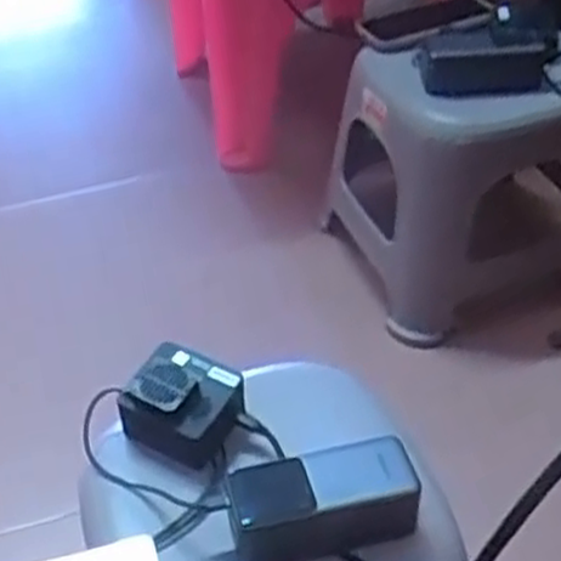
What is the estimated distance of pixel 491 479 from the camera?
1.17 metres

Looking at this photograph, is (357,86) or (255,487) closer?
(255,487)

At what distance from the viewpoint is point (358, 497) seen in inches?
24.74

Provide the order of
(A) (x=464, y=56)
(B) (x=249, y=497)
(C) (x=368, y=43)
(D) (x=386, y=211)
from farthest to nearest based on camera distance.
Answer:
(D) (x=386, y=211)
(C) (x=368, y=43)
(A) (x=464, y=56)
(B) (x=249, y=497)

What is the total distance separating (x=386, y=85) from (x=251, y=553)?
65.6 centimetres

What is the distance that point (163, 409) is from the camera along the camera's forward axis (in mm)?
682

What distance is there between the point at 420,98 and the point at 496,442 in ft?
1.42

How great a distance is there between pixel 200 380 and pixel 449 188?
0.47 m

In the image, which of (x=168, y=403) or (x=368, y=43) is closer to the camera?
(x=168, y=403)

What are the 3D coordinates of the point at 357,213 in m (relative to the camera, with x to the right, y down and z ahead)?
(0.114, -0.100, 1.390)

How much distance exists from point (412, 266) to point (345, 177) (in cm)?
25.0

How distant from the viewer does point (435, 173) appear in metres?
1.06

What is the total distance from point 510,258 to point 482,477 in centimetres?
27.6

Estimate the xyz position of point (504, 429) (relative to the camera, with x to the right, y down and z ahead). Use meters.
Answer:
(0.277, 0.185, 1.168)

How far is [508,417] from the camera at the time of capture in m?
1.17

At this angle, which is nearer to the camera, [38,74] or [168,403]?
[168,403]

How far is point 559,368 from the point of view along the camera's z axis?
1159 millimetres

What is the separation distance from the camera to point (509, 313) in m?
1.18

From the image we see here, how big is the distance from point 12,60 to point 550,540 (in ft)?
4.10

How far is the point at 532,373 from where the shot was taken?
3.821ft

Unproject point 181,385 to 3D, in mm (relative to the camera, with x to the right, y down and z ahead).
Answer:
(-75, 79, 693)

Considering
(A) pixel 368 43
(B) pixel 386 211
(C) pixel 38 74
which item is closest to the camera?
(A) pixel 368 43

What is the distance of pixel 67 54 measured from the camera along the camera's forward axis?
1.83m
